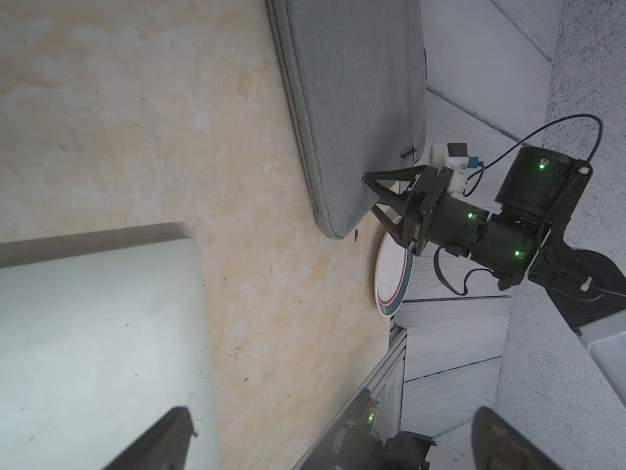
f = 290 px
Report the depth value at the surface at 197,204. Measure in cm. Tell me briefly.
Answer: Estimated at 22.3 centimeters.
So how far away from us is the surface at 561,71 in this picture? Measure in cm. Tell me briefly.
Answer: Looks like 56.1 centimeters.
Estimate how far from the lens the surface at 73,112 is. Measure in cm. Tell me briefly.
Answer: I'd estimate 15.8 centimeters.
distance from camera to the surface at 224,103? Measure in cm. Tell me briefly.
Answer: I'd estimate 23.4 centimeters.
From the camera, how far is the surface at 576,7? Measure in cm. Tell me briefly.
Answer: The depth is 54.6 centimeters.
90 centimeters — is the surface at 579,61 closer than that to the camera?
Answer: yes
